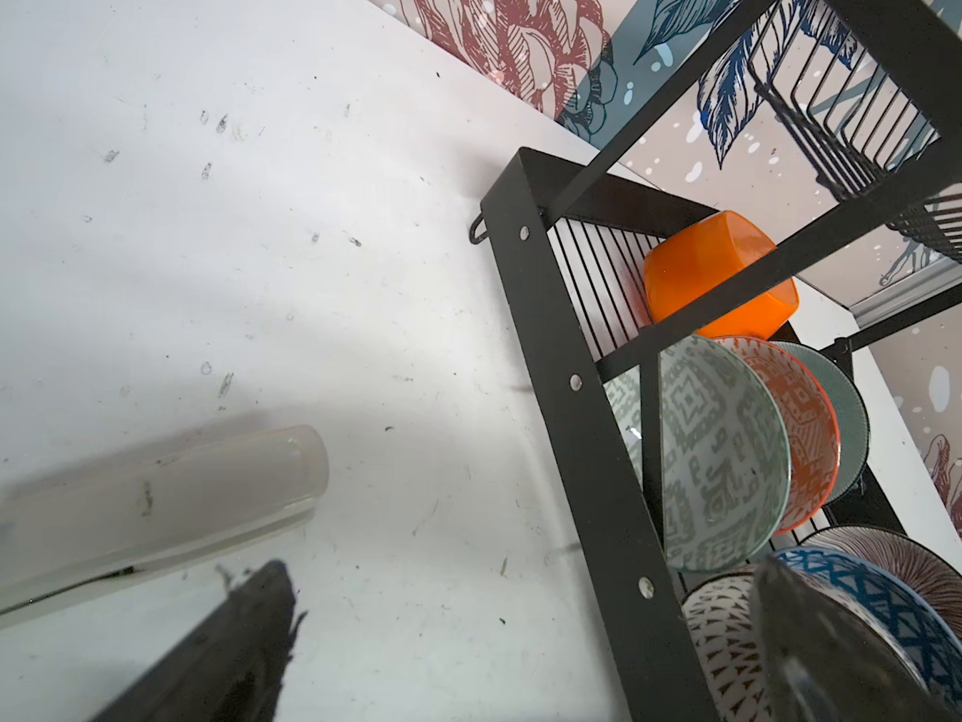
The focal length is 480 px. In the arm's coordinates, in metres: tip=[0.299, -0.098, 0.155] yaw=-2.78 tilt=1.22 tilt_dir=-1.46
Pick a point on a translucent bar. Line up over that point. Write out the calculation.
Translucent bar: at (135, 523)
Spot straight below the gripper: (308, 653)
Gap right in the image ≈ -0.070 m
Gap up in the image ≈ 0.025 m
Image right, in the arm's axes = (cos(yaw), sin(yaw)) = (cos(-2.78), sin(-2.78)) = (-0.935, -0.354)
Image up, in the arm's axes = (-sin(yaw), cos(yaw)) = (0.354, -0.935)
Move = gap right × image right + gap up × image up = -0.070 × (-0.935, -0.354) + 0.025 × (0.354, -0.935) = (0.074, 0.001) m
New position = tip + move = (0.299, -0.098) + (0.074, 0.001) = (0.373, -0.097) m
Distance to move = √(0.074² + 0.001²) = 0.074 m
Lined up already (within 0.02 m)? 0.074 ≥ 0.02, so no
